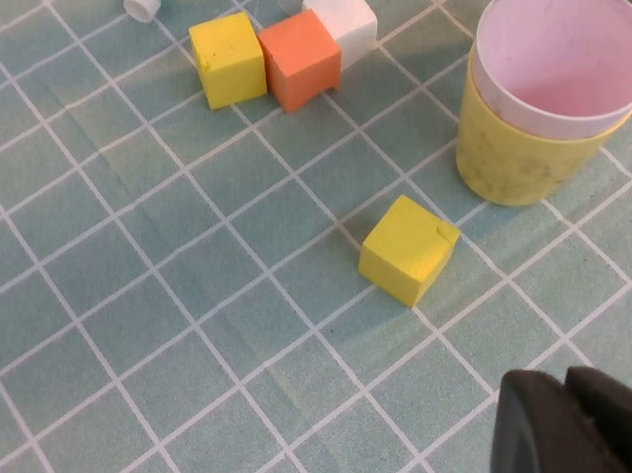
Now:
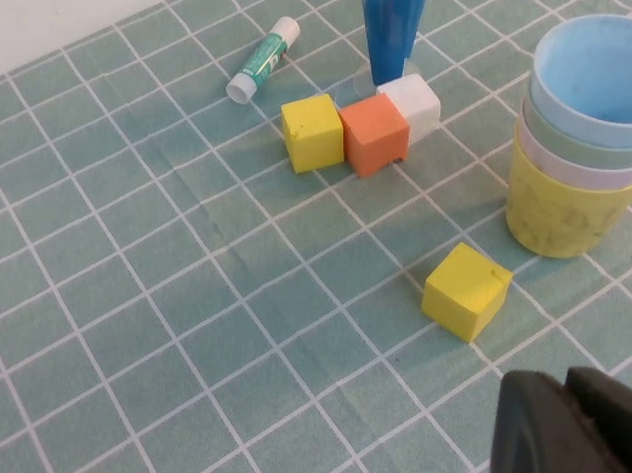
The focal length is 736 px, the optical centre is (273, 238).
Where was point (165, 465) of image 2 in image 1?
[70, 471]
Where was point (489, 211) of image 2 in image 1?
[434, 148]
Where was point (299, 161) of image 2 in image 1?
[214, 96]
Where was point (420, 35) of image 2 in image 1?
out of view
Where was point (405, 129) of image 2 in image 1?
[337, 54]
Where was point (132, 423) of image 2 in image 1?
[29, 425]
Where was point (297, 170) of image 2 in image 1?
[213, 106]
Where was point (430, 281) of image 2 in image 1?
[367, 245]
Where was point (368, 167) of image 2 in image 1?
[294, 101]
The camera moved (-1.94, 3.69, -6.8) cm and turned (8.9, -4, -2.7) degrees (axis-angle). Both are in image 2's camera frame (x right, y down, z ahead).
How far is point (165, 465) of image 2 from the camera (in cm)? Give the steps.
Same point in image 1: (70, 471)
Lens distortion: small
Without the rotation = (70, 471) rotated by (-8.9, 4, 2.7) degrees = (100, 589)
Shift in y = 589 − 465 = 124 px
Pixels from centre = 589 − 238 = 351 px
Depth = (focal length × move down − pixels from centre × move ahead) / shift = (736 × 3.69 − 351 × (-6.8)) / 124 = (2715.84 − (-2386.8)) / 124 = 5102.64 / 124 = 41.2 cm
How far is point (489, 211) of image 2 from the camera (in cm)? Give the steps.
Same point in image 1: (434, 148)
Lens distortion: small
Without the rotation = (434, 148) rotated by (-8.9, 4, 2.7) degrees = (489, 271)
Shift in y = 271 − 211 = 60 px
Pixels from centre = 271 − 238 = 33 px
Depth = (focal length × move down − pixels from centre × move ahead) / shift = (736 × 3.69 − 33 × (-6.8)) / 60 = (2715.84 − (-224.4)) / 60 = 2940.24 / 60 = 49.0 cm
